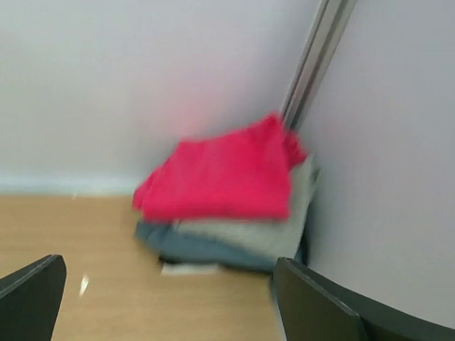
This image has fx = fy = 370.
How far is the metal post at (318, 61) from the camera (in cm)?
52.7
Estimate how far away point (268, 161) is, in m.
0.505
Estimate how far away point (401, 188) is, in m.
0.363
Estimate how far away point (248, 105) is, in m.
0.596
